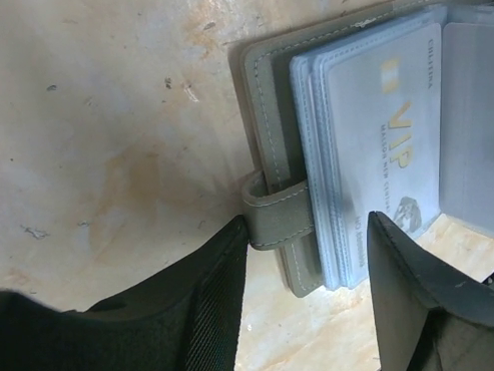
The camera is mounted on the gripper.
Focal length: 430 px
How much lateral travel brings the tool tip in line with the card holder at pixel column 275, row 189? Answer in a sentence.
Seen from the wrist camera, the card holder at pixel column 275, row 189 is offset from the fingertips by 1.2 centimetres left.
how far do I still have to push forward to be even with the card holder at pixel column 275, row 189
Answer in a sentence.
The remaining forward travel before the fingers are even with the card holder at pixel column 275, row 189 is 0.6 centimetres.
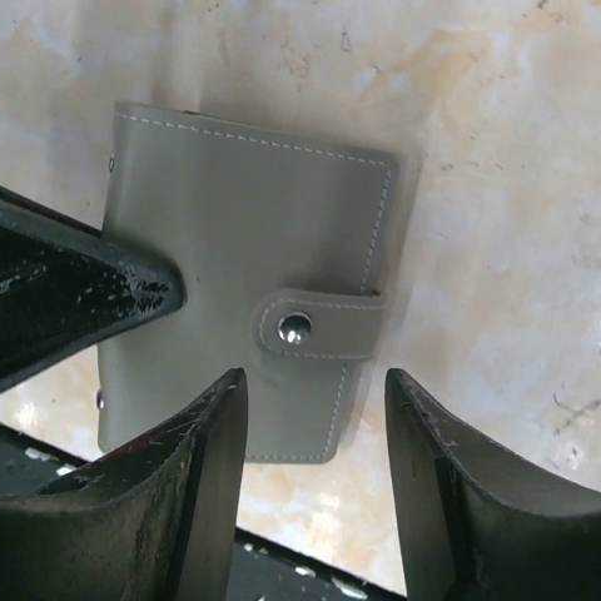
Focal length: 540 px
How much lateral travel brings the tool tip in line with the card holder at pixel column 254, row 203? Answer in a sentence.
Seen from the wrist camera, the card holder at pixel column 254, row 203 is offset from the fingertips by 1.6 centimetres left.
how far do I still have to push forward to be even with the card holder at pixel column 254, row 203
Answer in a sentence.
The remaining forward travel before the fingers are even with the card holder at pixel column 254, row 203 is 3.5 centimetres.
